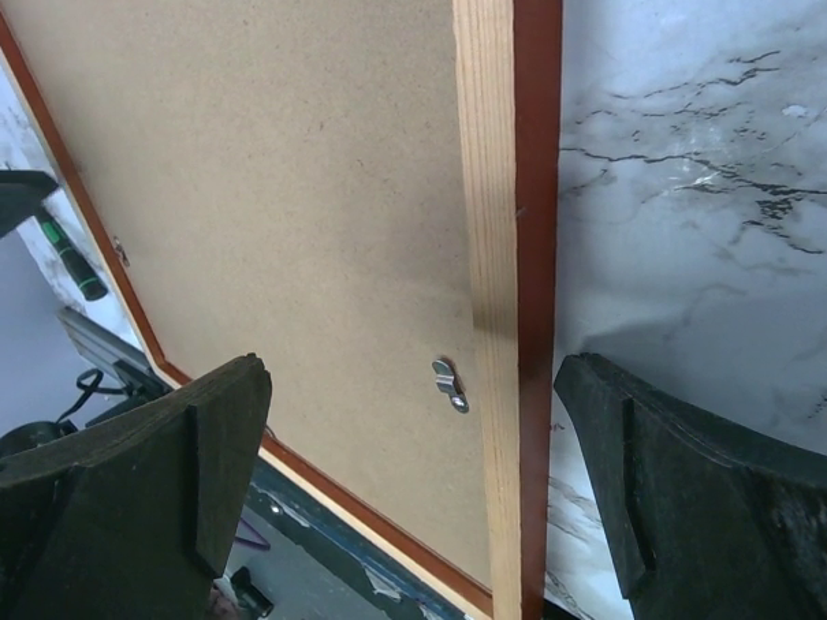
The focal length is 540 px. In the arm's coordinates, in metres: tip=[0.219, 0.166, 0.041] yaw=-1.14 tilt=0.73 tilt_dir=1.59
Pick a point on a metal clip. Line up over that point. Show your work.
Metal clip: pixel (447, 381)
Spot straight below the gripper: (469, 326)
Offset right in the picture ≈ -0.008 m
Offset up in the picture ≈ -0.027 m
Picture right, in the arm's axes = (cos(yaw), sin(yaw)) = (cos(-1.14), sin(-1.14)) = (0.418, -0.909)
Picture up, in the arm's axes = (-sin(yaw), cos(yaw)) = (0.909, 0.418)
Move = offset right * picture right + offset up * picture up = -0.008 * (0.418, -0.909) + (-0.027) * (0.909, 0.418) = (-0.028, -0.004) m
Goal = tip + move = (0.219, 0.166) + (-0.028, -0.004) = (0.191, 0.162) m
Length of the move = sqrt((-0.028)^2 + (-0.004)^2) = 0.028 m
Lined up to begin with (within 0.02 m)? 0.028 >= 0.02, so no
